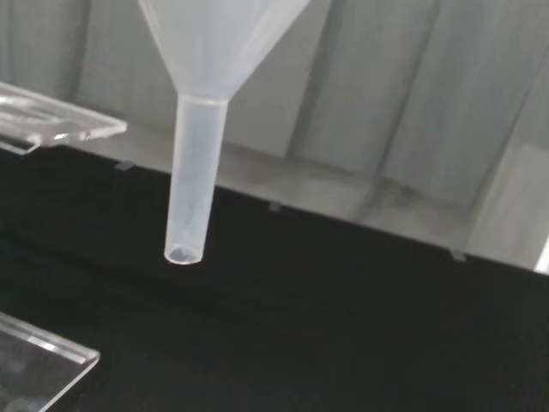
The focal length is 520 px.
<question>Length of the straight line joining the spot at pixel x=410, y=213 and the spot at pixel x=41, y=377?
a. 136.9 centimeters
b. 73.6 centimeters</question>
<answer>b. 73.6 centimeters</answer>
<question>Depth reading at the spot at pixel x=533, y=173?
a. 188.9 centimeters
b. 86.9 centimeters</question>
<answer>b. 86.9 centimeters</answer>
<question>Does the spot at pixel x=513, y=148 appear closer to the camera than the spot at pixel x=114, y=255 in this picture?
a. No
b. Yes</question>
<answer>a. No</answer>
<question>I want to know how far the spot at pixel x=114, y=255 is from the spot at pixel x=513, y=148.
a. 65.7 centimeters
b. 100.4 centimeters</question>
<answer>a. 65.7 centimeters</answer>
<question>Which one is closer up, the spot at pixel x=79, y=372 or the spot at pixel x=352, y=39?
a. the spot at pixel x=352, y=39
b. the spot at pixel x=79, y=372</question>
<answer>b. the spot at pixel x=79, y=372</answer>
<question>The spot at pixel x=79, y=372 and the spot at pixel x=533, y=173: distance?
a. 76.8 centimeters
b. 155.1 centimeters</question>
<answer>a. 76.8 centimeters</answer>
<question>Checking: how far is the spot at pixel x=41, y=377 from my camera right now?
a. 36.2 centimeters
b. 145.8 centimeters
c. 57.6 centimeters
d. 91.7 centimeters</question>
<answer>a. 36.2 centimeters</answer>
